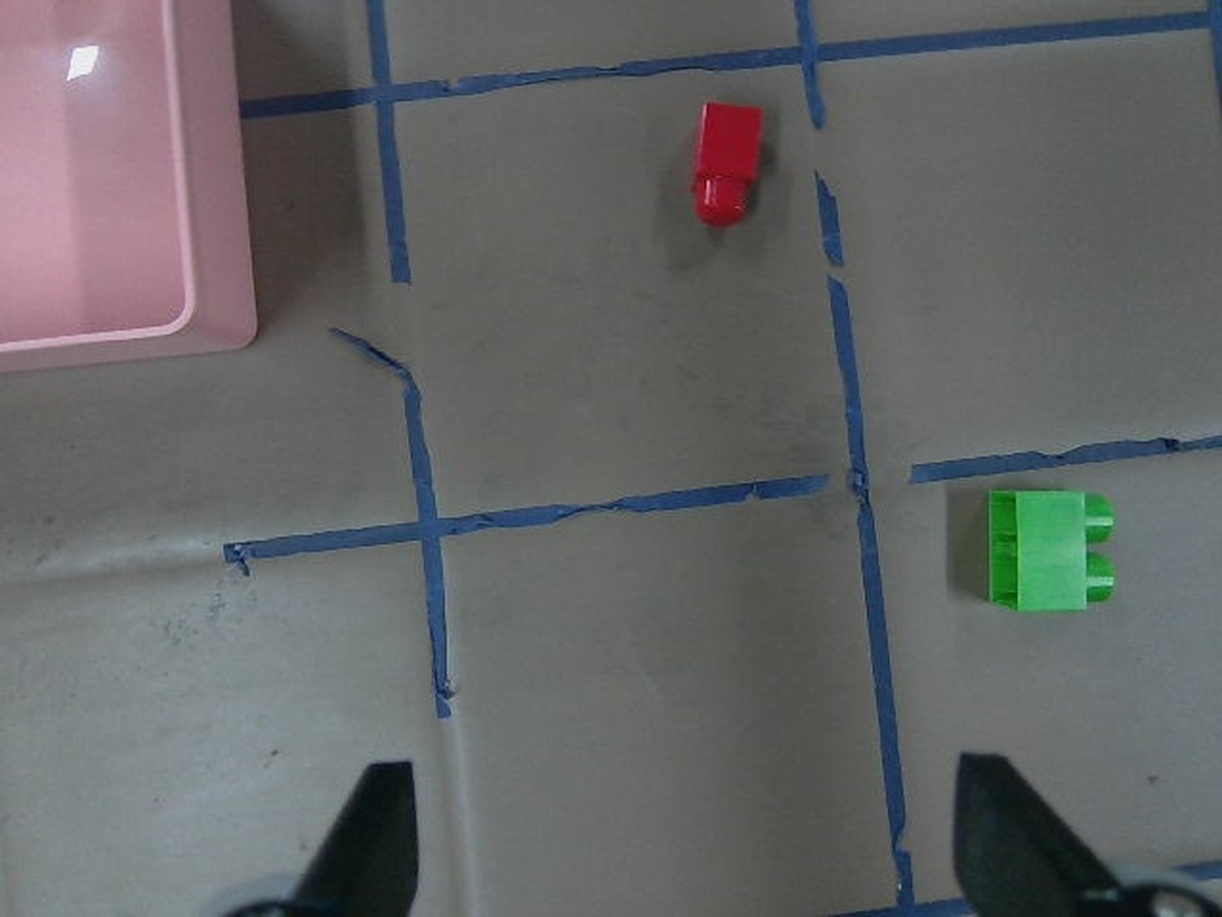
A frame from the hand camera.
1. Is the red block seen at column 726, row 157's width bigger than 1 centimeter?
Yes
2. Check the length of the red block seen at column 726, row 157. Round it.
6 centimeters
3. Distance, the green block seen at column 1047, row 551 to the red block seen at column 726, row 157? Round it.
26 centimeters
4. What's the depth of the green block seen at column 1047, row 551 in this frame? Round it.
46 centimeters
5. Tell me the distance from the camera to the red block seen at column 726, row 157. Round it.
46 centimeters
